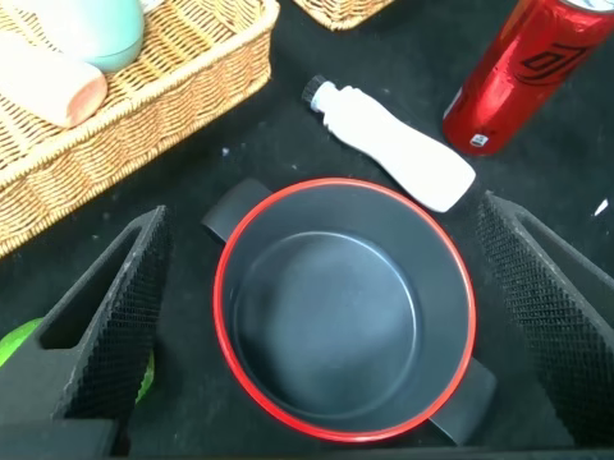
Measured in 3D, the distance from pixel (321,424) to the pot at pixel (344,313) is 7.5 cm.
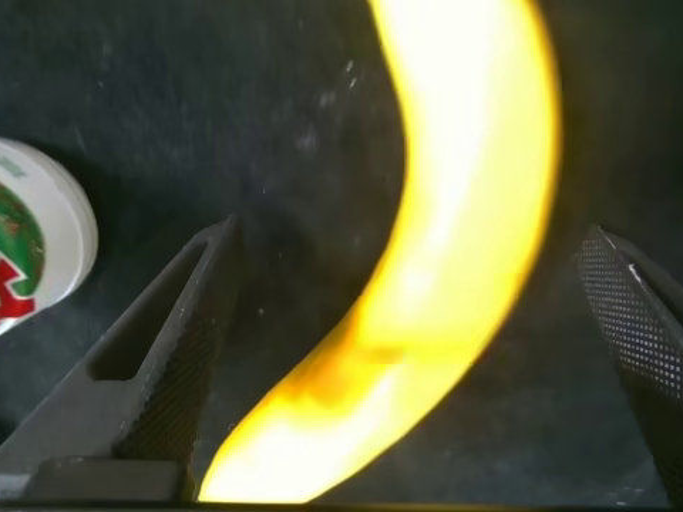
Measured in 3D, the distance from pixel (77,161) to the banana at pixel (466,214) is 11.2 cm.
